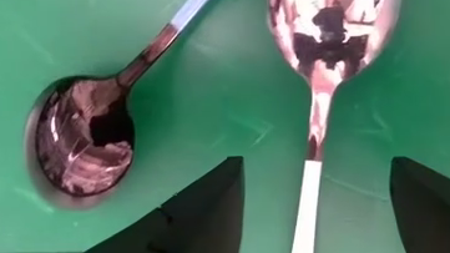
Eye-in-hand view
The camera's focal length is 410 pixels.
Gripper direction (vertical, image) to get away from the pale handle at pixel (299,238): up.
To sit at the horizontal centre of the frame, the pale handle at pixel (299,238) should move left.
